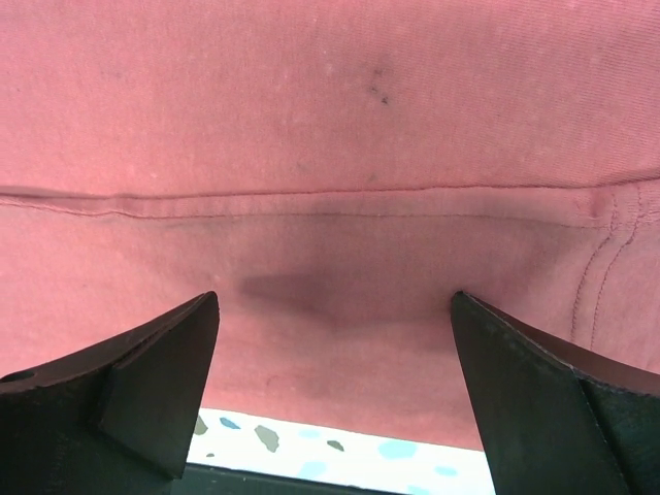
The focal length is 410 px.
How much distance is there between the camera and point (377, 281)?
0.501 feet

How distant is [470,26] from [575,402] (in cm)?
9.7

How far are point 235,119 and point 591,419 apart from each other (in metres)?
0.124

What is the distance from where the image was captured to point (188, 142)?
0.457 ft

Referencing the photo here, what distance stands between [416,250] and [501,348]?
0.049m

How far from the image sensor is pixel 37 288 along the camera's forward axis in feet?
0.609

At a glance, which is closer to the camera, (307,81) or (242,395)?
(307,81)

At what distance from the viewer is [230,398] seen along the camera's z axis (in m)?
0.199

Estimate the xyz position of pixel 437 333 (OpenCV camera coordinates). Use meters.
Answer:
(0.039, 0.031, 0.159)

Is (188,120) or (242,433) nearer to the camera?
(188,120)

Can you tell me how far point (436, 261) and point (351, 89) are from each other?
65 millimetres

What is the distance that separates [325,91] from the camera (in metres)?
0.124

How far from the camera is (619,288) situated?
13.8 cm

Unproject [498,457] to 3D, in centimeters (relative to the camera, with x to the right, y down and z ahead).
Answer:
(4.3, 5.4, 10.8)

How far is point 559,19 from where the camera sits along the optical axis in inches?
4.16

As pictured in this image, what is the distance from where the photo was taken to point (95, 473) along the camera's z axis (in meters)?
0.075

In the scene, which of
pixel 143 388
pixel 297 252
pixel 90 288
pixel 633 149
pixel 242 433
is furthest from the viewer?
pixel 242 433

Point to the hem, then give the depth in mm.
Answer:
[310,202], 142 mm
